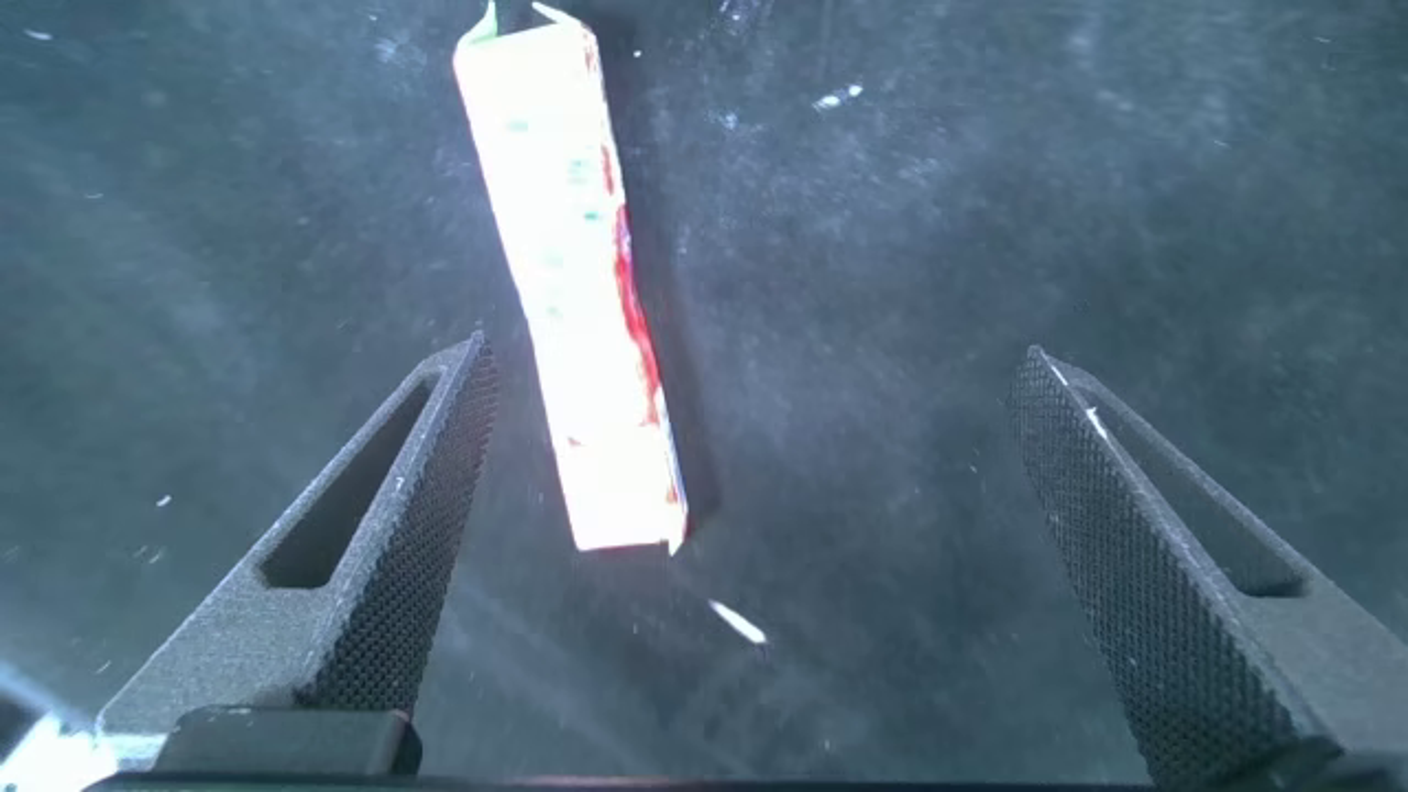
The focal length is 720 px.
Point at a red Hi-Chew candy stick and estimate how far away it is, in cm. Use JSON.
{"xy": [531, 73], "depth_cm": 14.9}
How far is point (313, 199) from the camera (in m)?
0.179
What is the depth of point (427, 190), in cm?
17.6
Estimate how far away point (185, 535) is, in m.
0.219
